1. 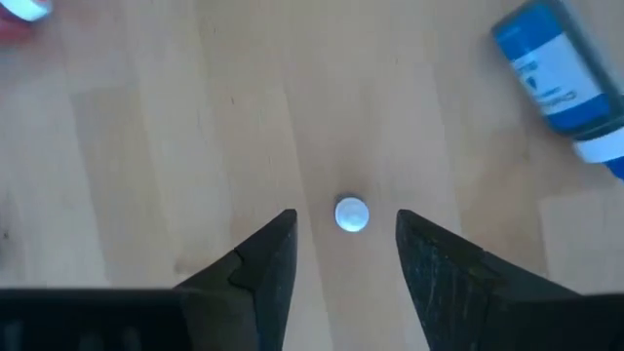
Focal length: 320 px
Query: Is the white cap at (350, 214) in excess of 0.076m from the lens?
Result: Yes
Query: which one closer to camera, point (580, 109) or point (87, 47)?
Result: point (580, 109)
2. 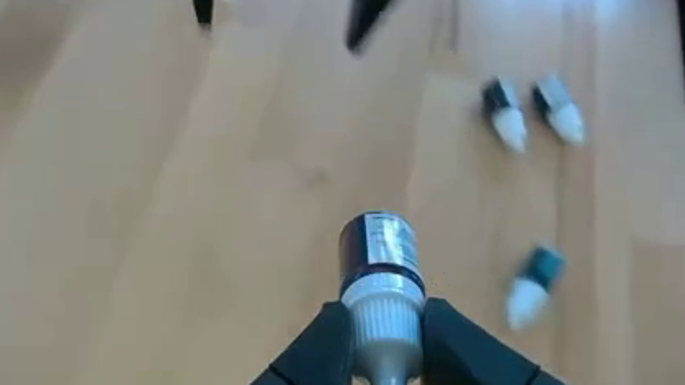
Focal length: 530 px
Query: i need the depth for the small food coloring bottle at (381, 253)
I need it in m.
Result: 0.112m or so.
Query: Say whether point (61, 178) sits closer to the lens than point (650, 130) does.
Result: Yes
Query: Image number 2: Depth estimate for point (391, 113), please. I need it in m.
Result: Looks like 0.350m.
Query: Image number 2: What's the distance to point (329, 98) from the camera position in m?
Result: It's roughly 0.348m from the lens.
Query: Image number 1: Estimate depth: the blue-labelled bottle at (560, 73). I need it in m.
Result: Its depth is about 0.163m.
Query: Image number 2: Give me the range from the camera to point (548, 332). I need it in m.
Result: Approximately 0.294m.
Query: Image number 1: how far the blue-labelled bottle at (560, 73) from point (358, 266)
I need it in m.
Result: Estimated: 0.153m.
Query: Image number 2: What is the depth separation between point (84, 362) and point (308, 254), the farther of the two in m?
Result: 0.045m, approximately.
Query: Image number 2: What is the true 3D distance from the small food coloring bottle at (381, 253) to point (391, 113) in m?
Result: Best guess: 0.247m.
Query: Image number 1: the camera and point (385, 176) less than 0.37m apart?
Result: Yes
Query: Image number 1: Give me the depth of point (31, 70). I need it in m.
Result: I'd say 0.208m.
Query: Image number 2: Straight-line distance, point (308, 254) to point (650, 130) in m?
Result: About 0.257m, straight-line.
